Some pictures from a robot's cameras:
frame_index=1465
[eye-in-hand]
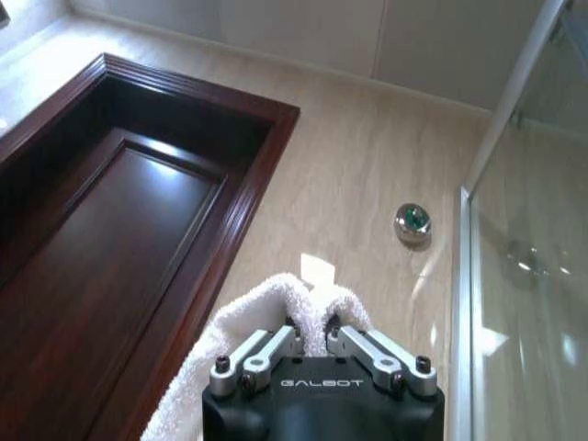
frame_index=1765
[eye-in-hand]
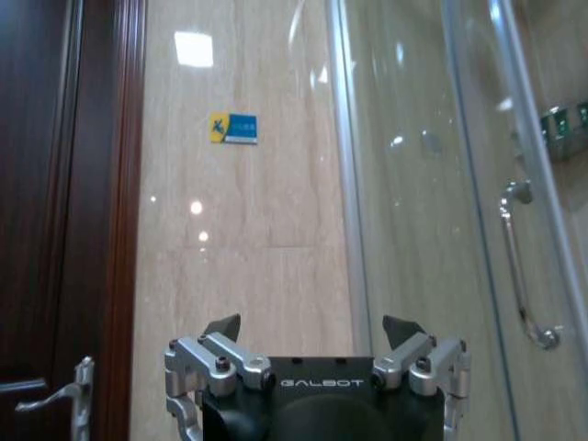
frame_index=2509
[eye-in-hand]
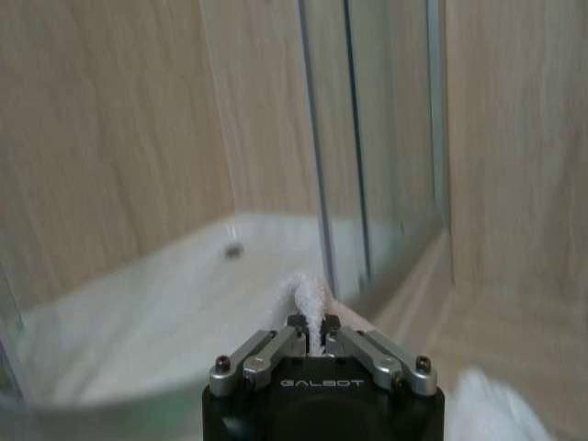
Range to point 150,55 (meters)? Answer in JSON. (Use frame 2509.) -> {"answer_m": 1.004}
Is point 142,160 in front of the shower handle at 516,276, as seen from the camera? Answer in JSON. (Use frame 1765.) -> {"answer": false}
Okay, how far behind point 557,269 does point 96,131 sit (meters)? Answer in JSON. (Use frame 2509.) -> {"answer_m": 0.284}
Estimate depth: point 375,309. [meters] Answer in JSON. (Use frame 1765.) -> {"answer_m": 0.694}
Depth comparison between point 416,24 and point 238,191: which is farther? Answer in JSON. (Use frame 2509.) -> {"answer": "point 238,191"}
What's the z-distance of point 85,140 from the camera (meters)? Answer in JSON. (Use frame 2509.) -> {"answer_m": 0.872}
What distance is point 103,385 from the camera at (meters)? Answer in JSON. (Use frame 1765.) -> {"answer_m": 0.563}
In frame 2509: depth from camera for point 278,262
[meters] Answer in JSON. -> {"answer_m": 0.885}
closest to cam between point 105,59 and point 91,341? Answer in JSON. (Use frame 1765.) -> {"answer": "point 91,341"}
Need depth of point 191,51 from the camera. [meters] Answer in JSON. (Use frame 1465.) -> {"answer_m": 1.236}
